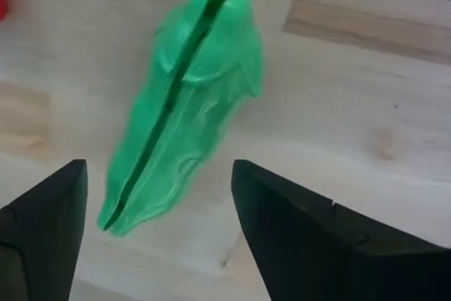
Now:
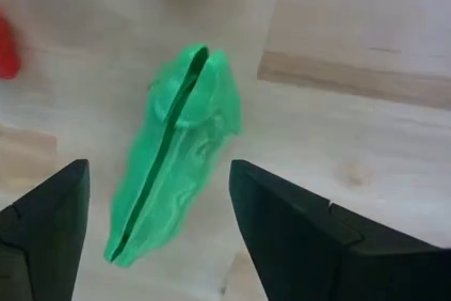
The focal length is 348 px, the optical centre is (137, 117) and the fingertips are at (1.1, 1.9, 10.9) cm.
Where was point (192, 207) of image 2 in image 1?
[197, 176]
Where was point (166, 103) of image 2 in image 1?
[173, 53]
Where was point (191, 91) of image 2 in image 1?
[204, 39]
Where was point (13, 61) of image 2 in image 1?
out of view
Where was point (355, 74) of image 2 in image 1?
[405, 29]
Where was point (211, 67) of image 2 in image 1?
[230, 12]
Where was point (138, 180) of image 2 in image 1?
[137, 143]
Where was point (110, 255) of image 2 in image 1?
[104, 223]
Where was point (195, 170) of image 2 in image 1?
[203, 134]
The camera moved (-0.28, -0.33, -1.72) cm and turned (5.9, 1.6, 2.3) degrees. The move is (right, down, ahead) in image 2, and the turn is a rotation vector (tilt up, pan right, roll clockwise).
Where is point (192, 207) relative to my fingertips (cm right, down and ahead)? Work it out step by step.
In image 1: (197, 176)
Lens distortion: small
Corrected for the turn = (197, 176) rotated by (-5.9, -1.6, -2.3) degrees = (191, 211)
Parallax in y = 211 − 207 = 4 px, too small to triangulate
Depth by eye ≈ 16.3 cm
Right of the camera = (x − centre x) × depth / focal length = (192 − 137) × 16.3 / 348 = 2.6 cm
Down from the camera = (y − centre y) × depth / focal length = (207 − 117) × 16.3 / 348 = 4.2 cm
From the fingertips = (right, down, depth) − fingertips = (2.6, 4.2, 16.3) − (1.1, 1.9, 10.9) = (1.5, 2.3, 5.4) cm
Between the fingers? no
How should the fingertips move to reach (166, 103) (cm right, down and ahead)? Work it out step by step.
In image 1: (173, 53)
Lens distortion: small
Corrected for the turn = (173, 53) rotated by (-5.9, -1.6, -2.3) degrees = (161, 88)
Parallax in y = 88 − 103 = -15 px
Pixels from centre = 88 − 117 = -29 px
Depth = (focal length × move down − pixels from centre × move ahead) / parallax = (348 × (-0.33) − (-29) × (-1.72)) / (-15) = (-114.84 − 49.88) / (-15) = -164.72 / (-15) = 11.0 cm
Right of the camera = (x − centre x) × depth / focal length = (166 − 137) × 11.0 / 348 = 0.9 cm
Down from the camera = (y − centre y) × depth / focal length = (103 − 117) × 11.0 / 348 = -0.4 cm
From the fingertips = (right, down, depth) − fingertips = (0.9, -0.4, 11.0) − (1.1, 1.9, 10.9) = (-0.2, -2.3, 0.1) cm
Between the fingers? no
